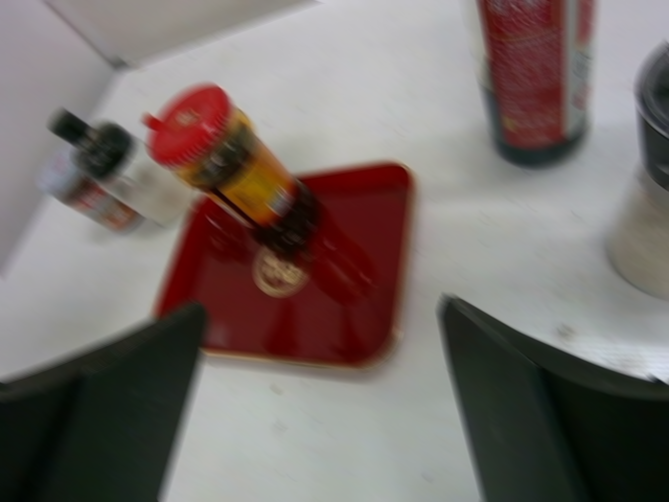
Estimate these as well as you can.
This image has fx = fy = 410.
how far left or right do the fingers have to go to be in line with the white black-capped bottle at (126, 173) Left 19.7 centimeters
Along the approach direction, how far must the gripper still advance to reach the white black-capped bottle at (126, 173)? 23.4 centimeters
